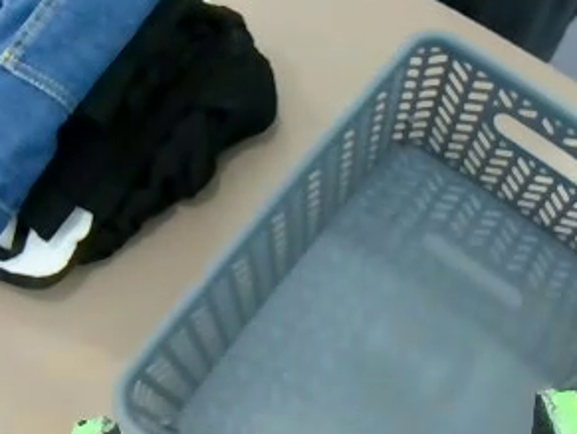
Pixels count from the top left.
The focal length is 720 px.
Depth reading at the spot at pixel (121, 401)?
About 34.1 cm

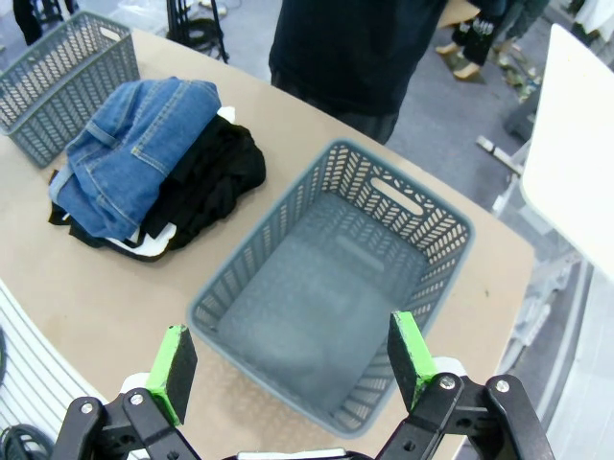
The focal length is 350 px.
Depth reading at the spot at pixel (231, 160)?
About 47.7 cm

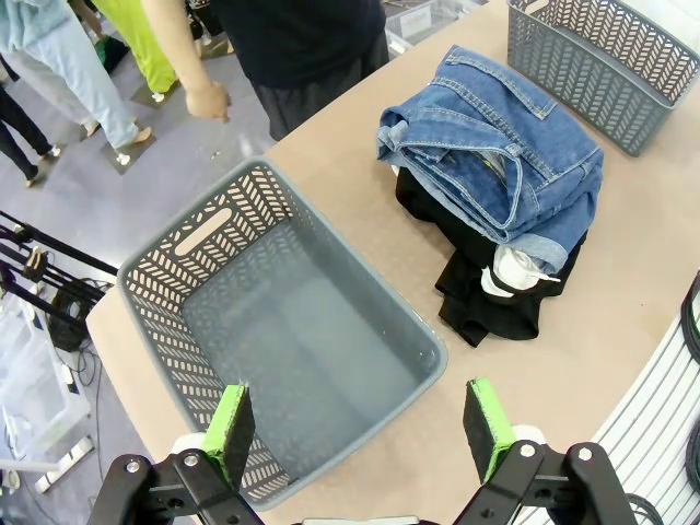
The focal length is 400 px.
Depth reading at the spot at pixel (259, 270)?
About 50.5 cm

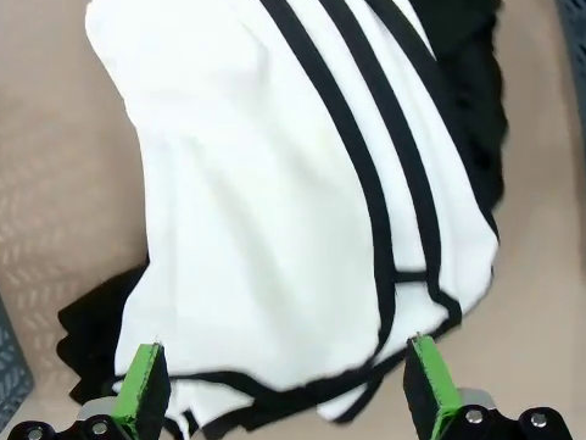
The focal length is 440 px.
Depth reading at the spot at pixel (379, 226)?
About 21.4 cm

